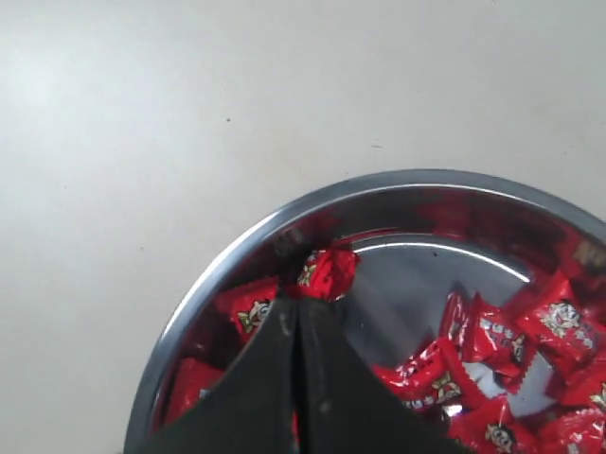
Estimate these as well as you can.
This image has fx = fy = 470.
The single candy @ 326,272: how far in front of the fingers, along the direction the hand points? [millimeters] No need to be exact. 74 mm forward.
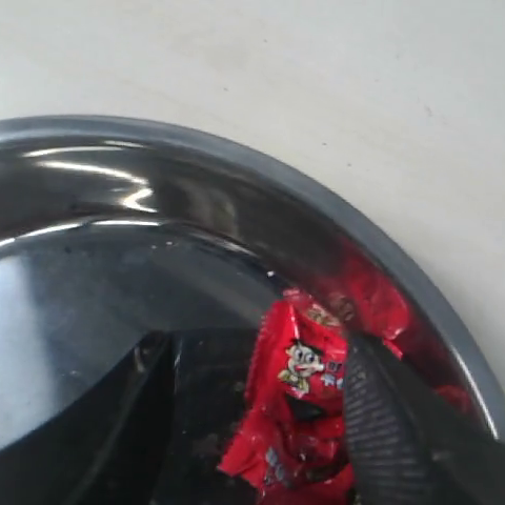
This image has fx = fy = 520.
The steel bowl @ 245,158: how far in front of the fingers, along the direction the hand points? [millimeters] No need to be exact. 36 mm forward.
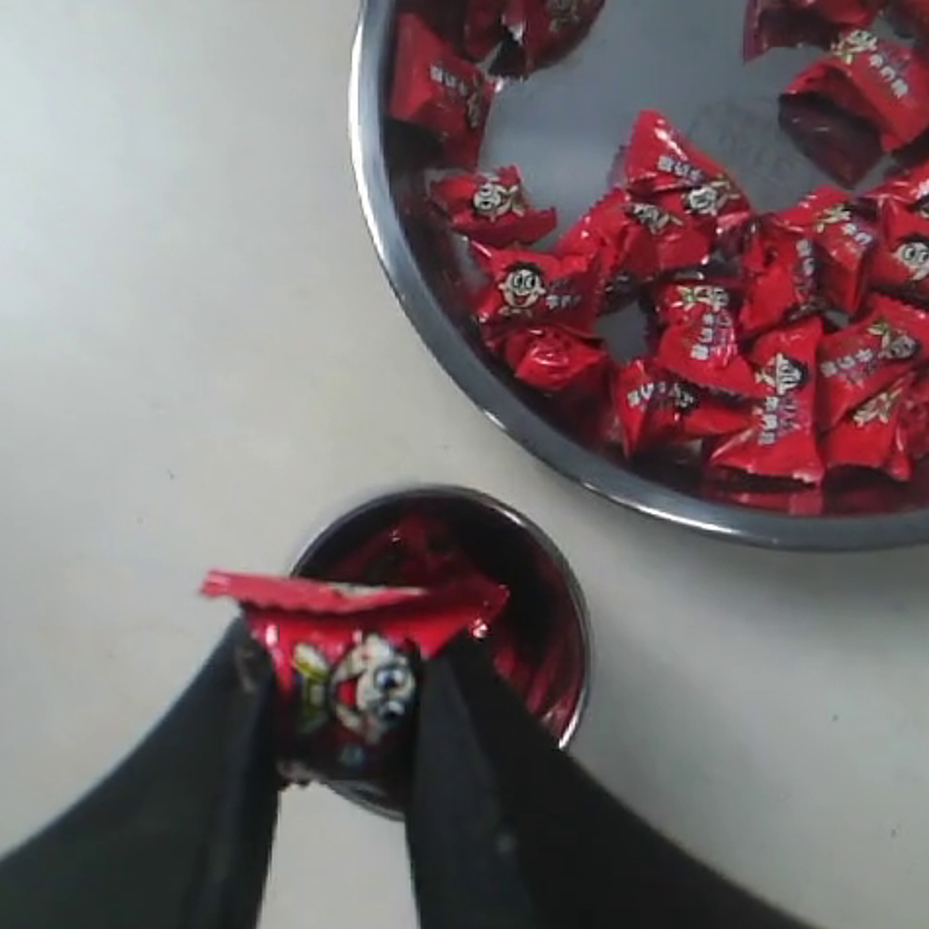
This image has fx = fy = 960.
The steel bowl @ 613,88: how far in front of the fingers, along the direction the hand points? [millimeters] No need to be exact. 208 mm forward.
